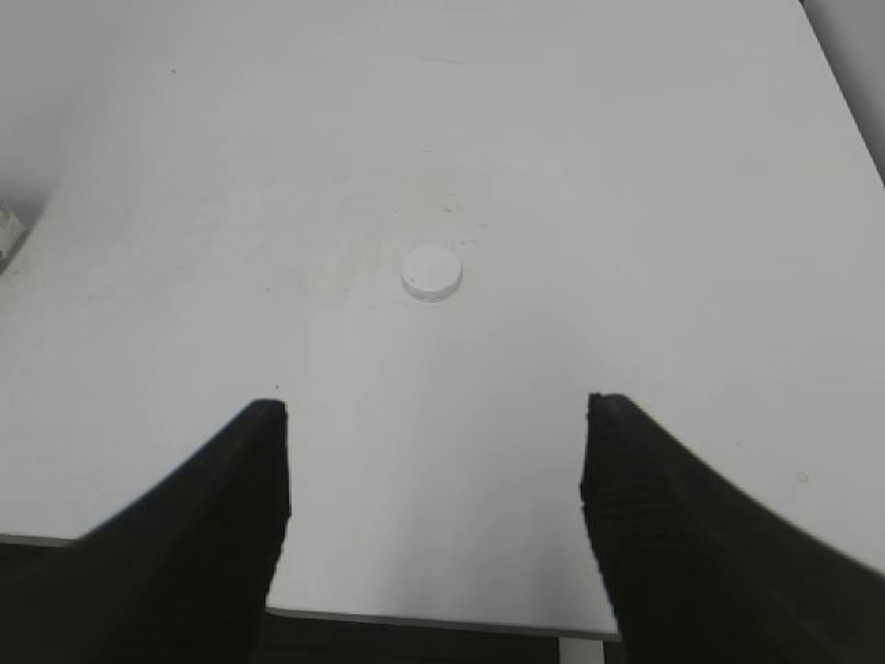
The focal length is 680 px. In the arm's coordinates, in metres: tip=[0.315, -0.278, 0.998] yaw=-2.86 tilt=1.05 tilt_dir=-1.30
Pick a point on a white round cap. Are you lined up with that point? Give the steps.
White round cap: pixel (432, 270)
Where the gripper would land, going straight down: (421, 661)
Offset right in the picture ~ 0.007 m
Offset up in the picture ~ 0.225 m
Picture right, in the arm's axes = (cos(yaw), sin(yaw)) = (cos(-2.86), sin(-2.86)) = (-0.961, -0.278)
Picture up, in the arm's axes = (-sin(yaw), cos(yaw)) = (0.278, -0.961)
Move = offset right * picture right + offset up * picture up = 0.007 * (-0.961, -0.278) + 0.225 * (0.278, -0.961) = (0.056, -0.218) m
Target = tip + move = (0.315, -0.278) + (0.056, -0.218) = (0.371, -0.496) m
Distance to move = sqrt(0.056**2 + (-0.218)**2) = 0.225 m
Lined up (within 0.02 m)? 0.225 >= 0.02, so no
